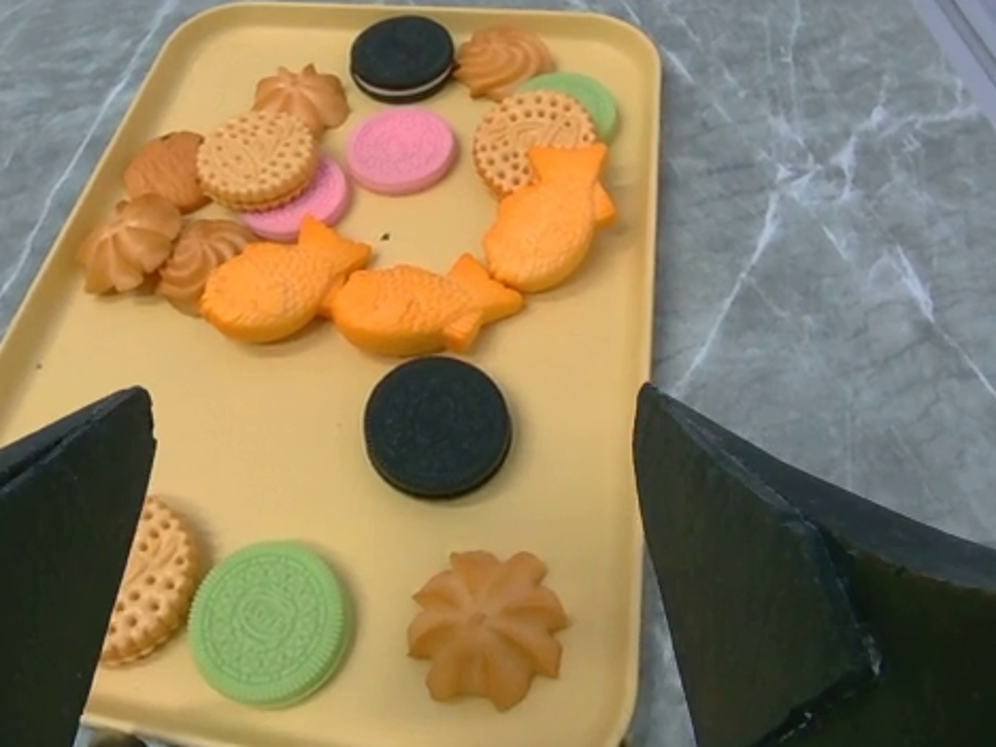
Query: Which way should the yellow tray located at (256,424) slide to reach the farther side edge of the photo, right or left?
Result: right
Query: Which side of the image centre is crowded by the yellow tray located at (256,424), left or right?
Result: left
